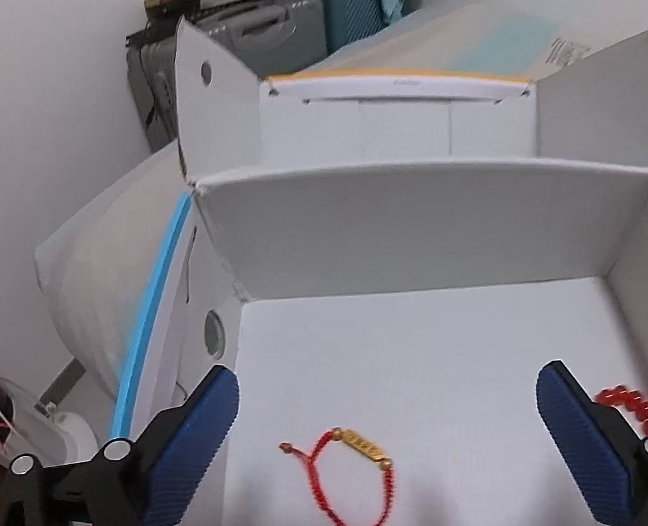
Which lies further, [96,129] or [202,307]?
[96,129]

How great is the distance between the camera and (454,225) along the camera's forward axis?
0.827 ft

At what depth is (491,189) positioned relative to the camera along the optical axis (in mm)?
229

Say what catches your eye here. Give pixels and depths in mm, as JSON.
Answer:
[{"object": "white cardboard box", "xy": [420, 225], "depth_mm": 253}, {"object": "gold bar", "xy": [362, 445], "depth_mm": 226}]

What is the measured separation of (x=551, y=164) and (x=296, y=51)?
77.7 cm

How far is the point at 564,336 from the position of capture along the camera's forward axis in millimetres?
255

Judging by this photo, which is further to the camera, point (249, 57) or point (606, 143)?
point (249, 57)

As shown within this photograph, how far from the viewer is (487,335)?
0.269 m

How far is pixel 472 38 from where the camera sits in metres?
0.824

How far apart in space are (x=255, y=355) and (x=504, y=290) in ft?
0.671

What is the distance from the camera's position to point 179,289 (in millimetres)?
208

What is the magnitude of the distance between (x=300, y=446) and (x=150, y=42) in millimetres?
784

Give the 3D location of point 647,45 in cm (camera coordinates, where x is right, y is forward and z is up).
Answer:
(24.3, 18.7, 17.6)

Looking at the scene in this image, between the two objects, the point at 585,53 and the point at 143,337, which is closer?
the point at 143,337

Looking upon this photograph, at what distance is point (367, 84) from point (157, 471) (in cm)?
43.6

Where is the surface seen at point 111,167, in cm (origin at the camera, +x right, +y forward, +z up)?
(-53.4, 84.0, 23.1)

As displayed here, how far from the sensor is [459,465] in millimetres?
209

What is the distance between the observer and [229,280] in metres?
0.292
